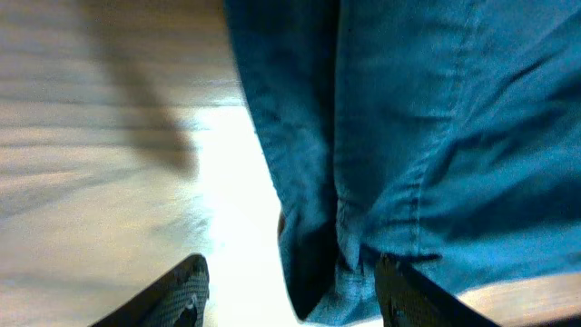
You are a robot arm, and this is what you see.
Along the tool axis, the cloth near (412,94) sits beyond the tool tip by 4 cm.
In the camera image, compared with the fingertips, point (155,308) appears lower.
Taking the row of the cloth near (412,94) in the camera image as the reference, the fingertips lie below it.
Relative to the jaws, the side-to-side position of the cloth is 5 cm to the right.
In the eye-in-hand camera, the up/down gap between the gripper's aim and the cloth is 5 cm up.
